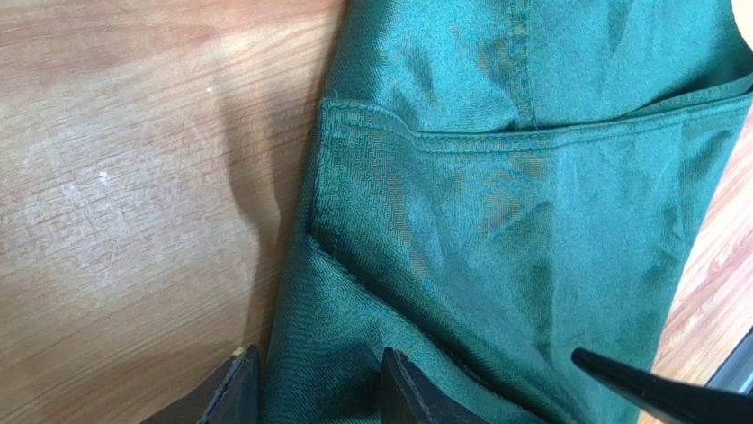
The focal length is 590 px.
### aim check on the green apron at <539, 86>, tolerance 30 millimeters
nope

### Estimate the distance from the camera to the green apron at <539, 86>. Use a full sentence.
From where the picture was taken, the green apron at <539, 86> is about 214 millimeters away.

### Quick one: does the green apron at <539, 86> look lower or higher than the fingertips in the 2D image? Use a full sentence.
The green apron at <539, 86> is higher in the 2D image.

